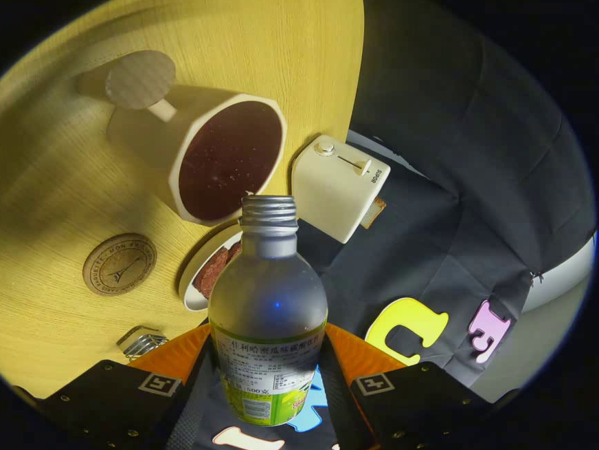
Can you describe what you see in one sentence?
A silvery bottle with a printed label is between my orange-and-black gripper fingers, in front of a wooden surface with a cream faceted cup, a round brown coaster, a small dish and a toy-like toaster, beside black fabric with colorful letters.
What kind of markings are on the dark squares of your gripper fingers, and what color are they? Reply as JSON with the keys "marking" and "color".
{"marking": "blocky geometric pattern", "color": "white"}
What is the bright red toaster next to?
The toaster is cream, not red, and it is next to the cream faceted cup.
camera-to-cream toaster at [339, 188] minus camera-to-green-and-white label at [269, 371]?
The cream toaster at [339, 188] is farther by 28.9 cm.
